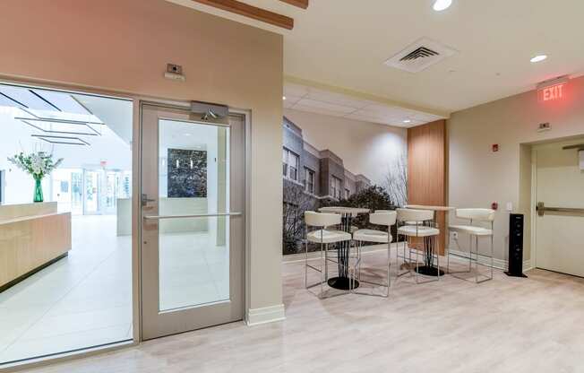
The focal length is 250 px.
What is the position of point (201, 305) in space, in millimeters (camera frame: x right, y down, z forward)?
(-899, 1173, 2488)

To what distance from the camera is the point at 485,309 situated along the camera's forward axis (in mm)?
2906

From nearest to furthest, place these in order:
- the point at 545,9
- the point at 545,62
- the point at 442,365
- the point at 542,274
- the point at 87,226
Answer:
the point at 442,365 < the point at 545,9 < the point at 545,62 < the point at 542,274 < the point at 87,226

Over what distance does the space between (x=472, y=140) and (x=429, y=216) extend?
2.51 metres

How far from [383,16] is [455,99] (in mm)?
3065

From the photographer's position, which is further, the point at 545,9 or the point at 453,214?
the point at 453,214

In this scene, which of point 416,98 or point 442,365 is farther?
point 416,98

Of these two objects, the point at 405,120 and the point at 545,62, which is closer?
the point at 545,62

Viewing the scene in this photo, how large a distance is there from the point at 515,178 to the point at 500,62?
2.14 meters

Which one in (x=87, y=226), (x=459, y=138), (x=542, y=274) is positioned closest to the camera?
(x=542, y=274)

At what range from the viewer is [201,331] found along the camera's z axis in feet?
7.97

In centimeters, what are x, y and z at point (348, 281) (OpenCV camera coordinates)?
(82, 138, 365)

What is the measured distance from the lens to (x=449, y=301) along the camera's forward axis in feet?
10.2

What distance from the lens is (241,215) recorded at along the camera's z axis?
105 inches

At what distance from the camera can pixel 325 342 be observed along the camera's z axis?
225 centimetres

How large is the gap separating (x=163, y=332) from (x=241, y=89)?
2.43 m

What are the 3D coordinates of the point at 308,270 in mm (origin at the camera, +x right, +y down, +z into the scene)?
(288, 1455, 4375)

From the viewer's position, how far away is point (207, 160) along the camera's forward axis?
8.48 feet

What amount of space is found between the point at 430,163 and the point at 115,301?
6106 millimetres

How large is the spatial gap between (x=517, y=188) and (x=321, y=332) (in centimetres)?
429

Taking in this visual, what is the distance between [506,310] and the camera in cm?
289

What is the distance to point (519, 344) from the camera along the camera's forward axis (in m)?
2.24

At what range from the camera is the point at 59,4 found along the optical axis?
1939 mm
